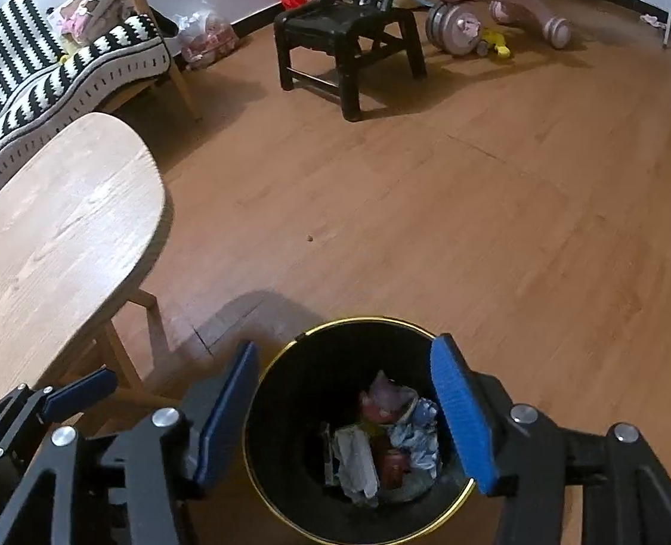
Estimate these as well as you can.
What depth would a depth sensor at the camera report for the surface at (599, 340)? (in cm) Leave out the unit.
53.3
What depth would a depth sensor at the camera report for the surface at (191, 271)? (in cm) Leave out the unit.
81.6
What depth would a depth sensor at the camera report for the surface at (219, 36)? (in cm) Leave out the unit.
152.7
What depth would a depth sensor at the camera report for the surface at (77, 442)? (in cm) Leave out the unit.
6.4
